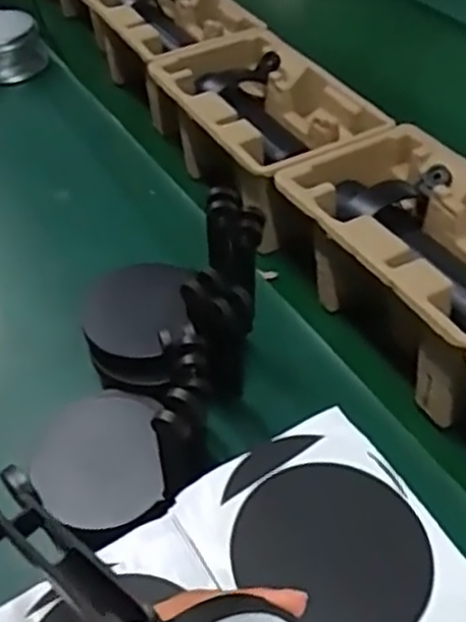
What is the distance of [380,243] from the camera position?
0.52 m

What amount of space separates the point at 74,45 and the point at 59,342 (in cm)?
60.0

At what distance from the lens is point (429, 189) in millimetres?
590

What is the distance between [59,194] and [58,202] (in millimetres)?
11

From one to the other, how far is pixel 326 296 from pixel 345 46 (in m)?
1.10

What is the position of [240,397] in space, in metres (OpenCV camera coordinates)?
(0.005, 0.064, 0.553)

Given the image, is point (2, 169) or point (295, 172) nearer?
point (295, 172)

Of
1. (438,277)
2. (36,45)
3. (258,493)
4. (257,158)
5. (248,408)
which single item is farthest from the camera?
(36,45)

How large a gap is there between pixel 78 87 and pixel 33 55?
82 millimetres

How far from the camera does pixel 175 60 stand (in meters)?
0.73

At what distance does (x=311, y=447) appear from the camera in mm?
408

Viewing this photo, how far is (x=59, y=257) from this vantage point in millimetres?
671

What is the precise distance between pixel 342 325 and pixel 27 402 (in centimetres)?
26.4

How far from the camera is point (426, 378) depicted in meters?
0.53

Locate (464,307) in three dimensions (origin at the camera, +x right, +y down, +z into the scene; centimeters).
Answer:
(16.0, -0.3, 51.4)

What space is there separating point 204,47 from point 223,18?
0.08 m

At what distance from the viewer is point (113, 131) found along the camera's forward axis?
2.667ft

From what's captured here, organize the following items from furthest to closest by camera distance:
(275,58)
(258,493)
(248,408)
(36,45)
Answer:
1. (36,45)
2. (275,58)
3. (248,408)
4. (258,493)

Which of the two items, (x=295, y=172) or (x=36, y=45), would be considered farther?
(x=36, y=45)

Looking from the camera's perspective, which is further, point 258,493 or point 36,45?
point 36,45

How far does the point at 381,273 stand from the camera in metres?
0.51

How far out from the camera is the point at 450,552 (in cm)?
36.7

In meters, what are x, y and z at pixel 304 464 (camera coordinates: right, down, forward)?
(0.038, 0.082, 0.401)
